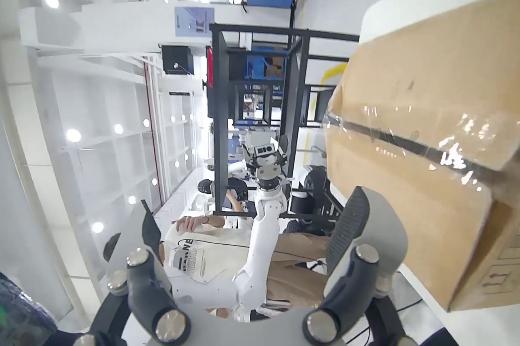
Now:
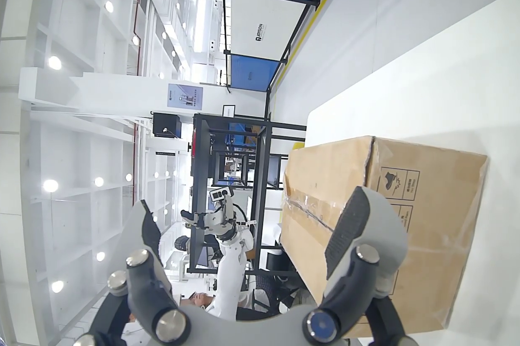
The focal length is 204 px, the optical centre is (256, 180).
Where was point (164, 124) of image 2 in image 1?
[174, 59]
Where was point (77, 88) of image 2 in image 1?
[78, 25]
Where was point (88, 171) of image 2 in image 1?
[106, 118]
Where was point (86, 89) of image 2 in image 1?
[87, 26]
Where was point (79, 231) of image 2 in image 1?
[110, 176]
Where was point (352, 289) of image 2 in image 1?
on the gripper
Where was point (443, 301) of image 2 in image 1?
out of view
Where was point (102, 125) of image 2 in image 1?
[111, 66]
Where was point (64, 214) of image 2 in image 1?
[92, 160]
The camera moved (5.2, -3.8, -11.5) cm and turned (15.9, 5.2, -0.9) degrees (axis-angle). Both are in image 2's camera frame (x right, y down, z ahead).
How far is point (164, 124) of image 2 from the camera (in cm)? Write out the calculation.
Same point in image 1: (174, 59)
Lens distortion: too large to triangulate
Depth ≈ 359.5 cm
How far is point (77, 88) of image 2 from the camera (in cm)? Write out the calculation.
Same point in image 1: (78, 25)
Lens distortion: too large to triangulate
Depth ≈ 334.2 cm
